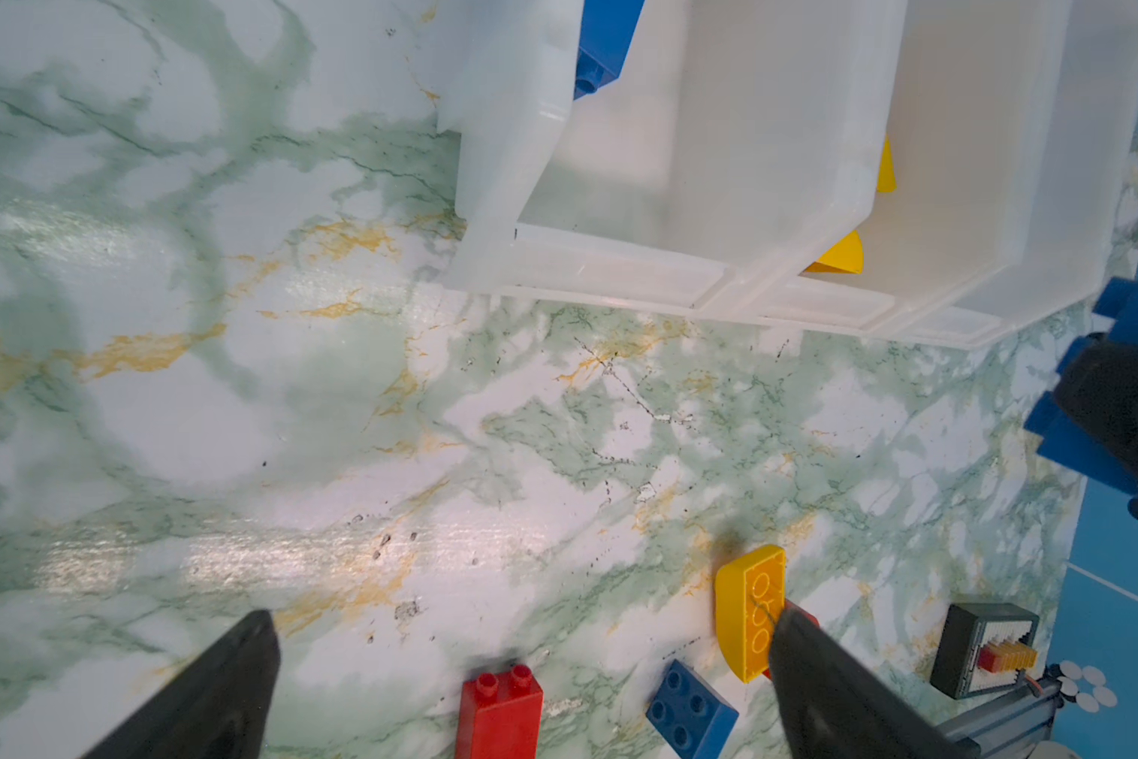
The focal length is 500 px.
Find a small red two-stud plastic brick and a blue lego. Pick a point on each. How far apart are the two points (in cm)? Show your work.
Small red two-stud plastic brick: at (502, 703), depth ≈ 21.0 cm
Blue lego: at (692, 715), depth ≈ 25.1 cm
Gap across the image ≈ 9.9 cm
Depth gap = 25.1 − 21.0 = 4.1 cm
Straight-line distance = √(gap across the image² + depth gap²) = √(9.9² + 4.1²) = 10.7 cm
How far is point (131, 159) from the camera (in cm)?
14.3
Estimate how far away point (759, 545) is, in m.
0.298
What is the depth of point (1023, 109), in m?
0.215
